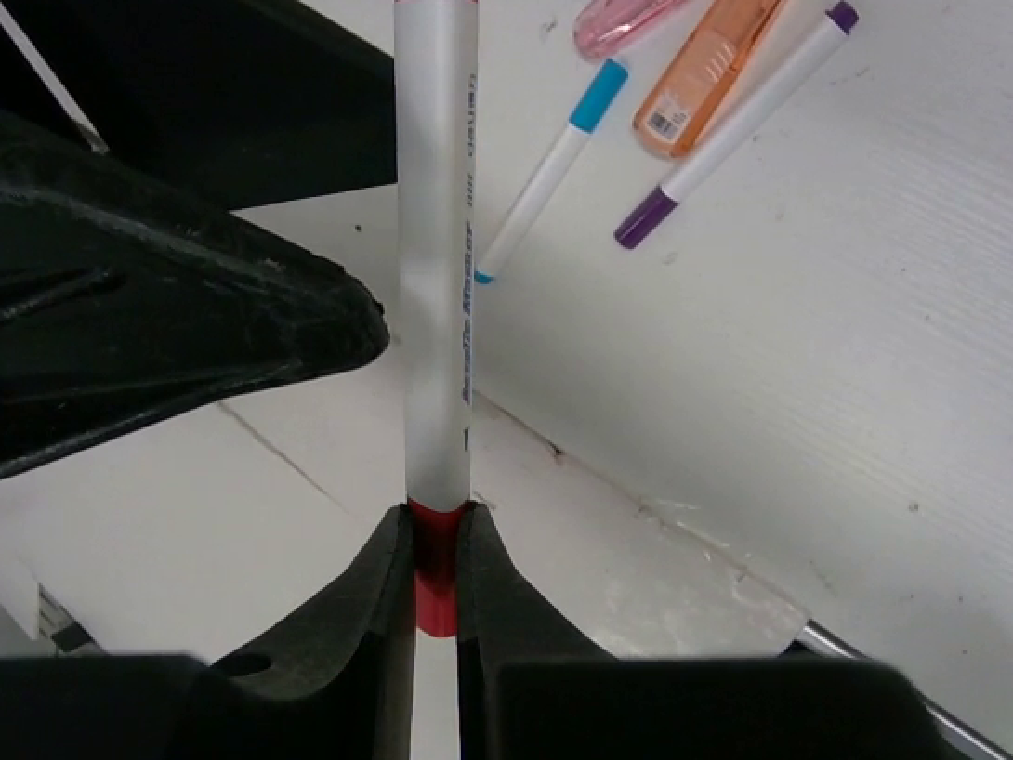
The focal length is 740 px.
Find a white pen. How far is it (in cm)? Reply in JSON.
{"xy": [434, 253], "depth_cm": 12.0}
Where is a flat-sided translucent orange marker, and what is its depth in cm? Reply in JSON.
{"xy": [716, 58], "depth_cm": 29.0}
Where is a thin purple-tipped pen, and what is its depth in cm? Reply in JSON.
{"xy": [735, 123], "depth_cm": 29.7}
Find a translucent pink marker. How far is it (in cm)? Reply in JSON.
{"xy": [642, 2], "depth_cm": 30.0}
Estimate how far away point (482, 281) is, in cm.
38.6
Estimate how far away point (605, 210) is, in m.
0.345
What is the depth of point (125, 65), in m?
0.129
